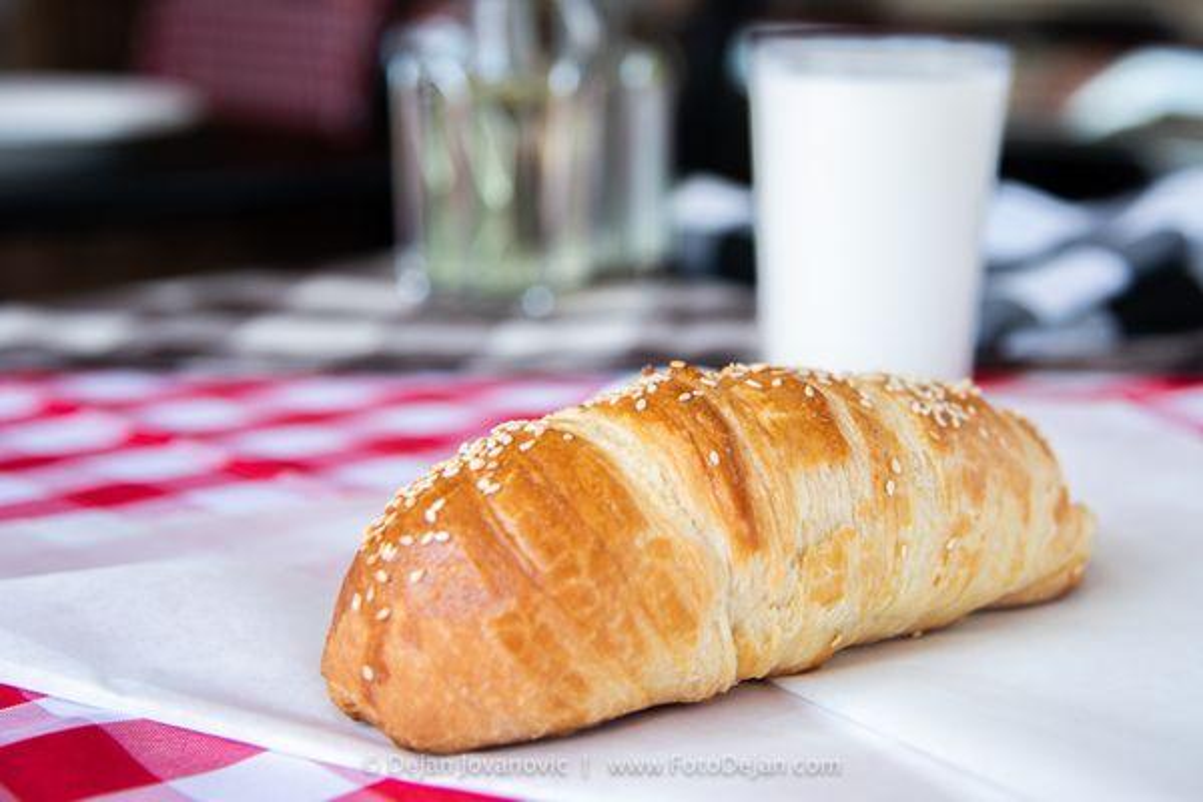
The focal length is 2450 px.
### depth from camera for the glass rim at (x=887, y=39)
67.9 centimeters, roughly.

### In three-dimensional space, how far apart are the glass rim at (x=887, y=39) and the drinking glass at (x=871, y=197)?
Around 4.6 centimeters.

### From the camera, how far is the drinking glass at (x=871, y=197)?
Estimated at 67.0 centimeters.

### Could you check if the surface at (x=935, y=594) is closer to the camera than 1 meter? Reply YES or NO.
YES

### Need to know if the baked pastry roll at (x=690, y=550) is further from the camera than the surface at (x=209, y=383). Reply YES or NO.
NO

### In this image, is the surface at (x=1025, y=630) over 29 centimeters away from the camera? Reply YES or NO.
YES

